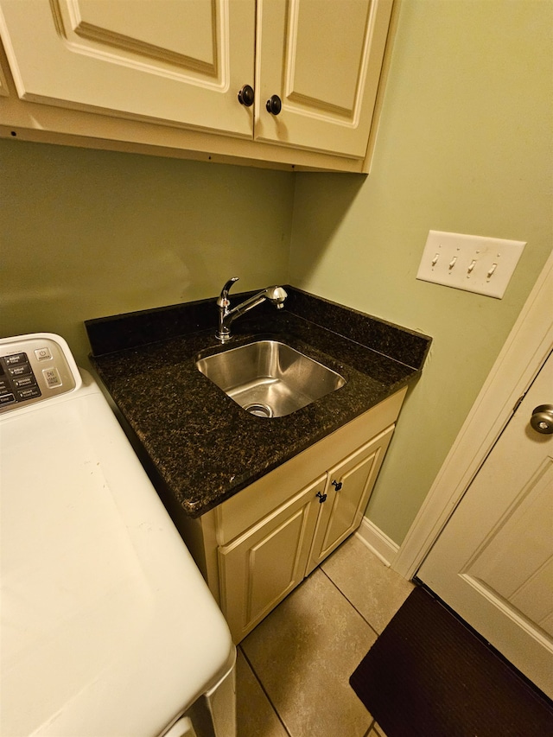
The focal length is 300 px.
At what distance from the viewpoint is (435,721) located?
3.11 feet

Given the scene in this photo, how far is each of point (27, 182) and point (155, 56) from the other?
1.40 feet

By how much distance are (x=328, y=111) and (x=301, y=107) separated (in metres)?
0.10

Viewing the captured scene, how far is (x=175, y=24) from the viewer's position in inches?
19.9

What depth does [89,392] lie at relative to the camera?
0.75 m

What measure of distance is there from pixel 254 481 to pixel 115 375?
51 centimetres

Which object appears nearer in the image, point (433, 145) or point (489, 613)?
point (433, 145)

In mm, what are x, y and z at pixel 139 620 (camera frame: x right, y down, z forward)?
(-168, 309, 373)

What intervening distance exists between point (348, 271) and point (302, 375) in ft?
1.34

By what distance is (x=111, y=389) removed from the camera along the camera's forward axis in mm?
811

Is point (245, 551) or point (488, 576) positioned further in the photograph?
point (488, 576)

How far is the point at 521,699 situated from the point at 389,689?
1.41ft

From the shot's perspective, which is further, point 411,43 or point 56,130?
point 411,43

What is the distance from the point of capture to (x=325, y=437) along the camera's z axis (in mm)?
787

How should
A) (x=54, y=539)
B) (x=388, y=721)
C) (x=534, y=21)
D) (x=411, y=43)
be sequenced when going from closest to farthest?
(x=54, y=539) < (x=534, y=21) < (x=411, y=43) < (x=388, y=721)

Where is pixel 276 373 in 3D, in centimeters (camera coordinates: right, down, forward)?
(0, 2, 121)

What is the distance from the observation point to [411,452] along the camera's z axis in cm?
111

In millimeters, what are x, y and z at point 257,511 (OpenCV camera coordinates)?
(-47, 347, 735)

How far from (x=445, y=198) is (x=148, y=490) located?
994mm

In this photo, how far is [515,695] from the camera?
1004 mm

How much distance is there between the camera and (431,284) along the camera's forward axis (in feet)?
2.95

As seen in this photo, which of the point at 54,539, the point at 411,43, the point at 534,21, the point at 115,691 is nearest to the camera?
the point at 115,691

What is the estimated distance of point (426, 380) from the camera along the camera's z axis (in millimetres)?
989
